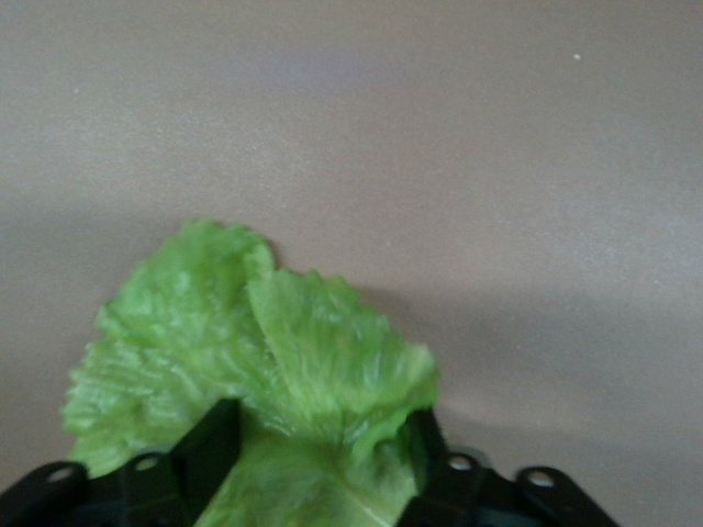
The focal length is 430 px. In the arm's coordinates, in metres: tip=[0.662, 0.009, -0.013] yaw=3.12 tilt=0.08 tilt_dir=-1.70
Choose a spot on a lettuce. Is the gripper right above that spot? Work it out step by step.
Lettuce: at (209, 324)
Where the gripper would land: (325, 420)
Gap right in the image ≈ -0.037 m
Gap up in the image ≈ 0.042 m
Image right, in the arm's axes = (cos(yaw), sin(yaw)) = (cos(3.12), sin(3.12)) = (-1.000, 0.022)
Image up, in the arm's axes = (-sin(yaw), cos(yaw)) = (-0.022, -1.000)
Move = gap right × image right + gap up × image up = -0.037 × (-1.000, 0.022) + 0.042 × (-0.022, -1.000) = (0.036, -0.043) m
New position = tip + move = (0.662, 0.009) + (0.036, -0.043) = (0.698, -0.034) m
Length of the move = √(0.036² + (-0.043)²) = 0.056 m
Lined up (within 0.02 m)? 0.056 ≥ 0.02, so no
